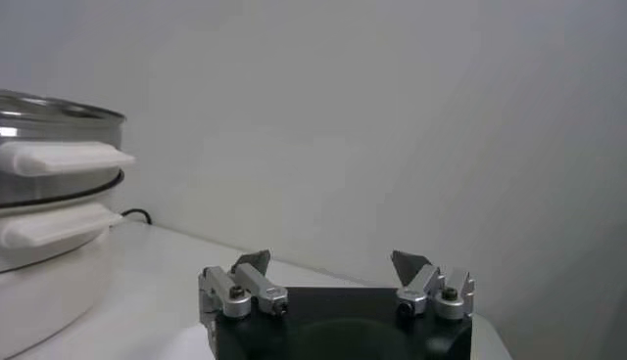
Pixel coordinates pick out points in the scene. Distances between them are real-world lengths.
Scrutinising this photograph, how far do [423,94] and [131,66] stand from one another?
1.728ft

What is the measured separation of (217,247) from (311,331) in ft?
1.618

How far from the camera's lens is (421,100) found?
493 millimetres

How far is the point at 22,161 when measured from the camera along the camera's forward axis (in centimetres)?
22.7

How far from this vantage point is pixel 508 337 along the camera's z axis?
1.710 feet

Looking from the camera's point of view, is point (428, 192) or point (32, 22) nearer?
point (428, 192)

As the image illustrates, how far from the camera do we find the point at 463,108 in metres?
0.482

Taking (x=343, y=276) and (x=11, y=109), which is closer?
(x=11, y=109)

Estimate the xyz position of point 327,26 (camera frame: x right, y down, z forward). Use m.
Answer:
(0.017, -0.247, 0.511)

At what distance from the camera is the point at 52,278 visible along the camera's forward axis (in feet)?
0.970

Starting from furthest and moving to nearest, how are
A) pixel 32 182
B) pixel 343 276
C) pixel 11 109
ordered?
pixel 343 276 > pixel 11 109 > pixel 32 182

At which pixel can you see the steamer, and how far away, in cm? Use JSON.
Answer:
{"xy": [53, 147], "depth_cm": 25.2}

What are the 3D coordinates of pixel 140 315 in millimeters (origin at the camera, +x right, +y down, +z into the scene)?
(-208, 158, 375)

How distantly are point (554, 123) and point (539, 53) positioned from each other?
10.2 cm

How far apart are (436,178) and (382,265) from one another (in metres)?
0.172

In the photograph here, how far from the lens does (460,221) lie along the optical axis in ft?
1.667

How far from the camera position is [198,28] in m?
0.560

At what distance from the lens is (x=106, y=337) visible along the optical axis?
333mm
